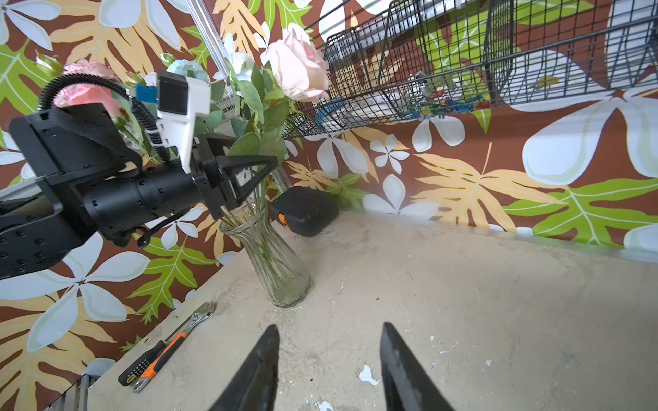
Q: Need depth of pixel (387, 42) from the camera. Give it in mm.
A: Close to 402 mm.
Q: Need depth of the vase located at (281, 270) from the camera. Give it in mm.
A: Close to 456 mm.
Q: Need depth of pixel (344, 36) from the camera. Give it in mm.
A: Close to 420 mm.
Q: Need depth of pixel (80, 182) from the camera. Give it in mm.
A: Close to 232 mm.
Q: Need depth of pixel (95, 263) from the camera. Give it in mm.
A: Close to 569 mm.
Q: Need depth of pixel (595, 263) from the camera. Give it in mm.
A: Close to 346 mm.
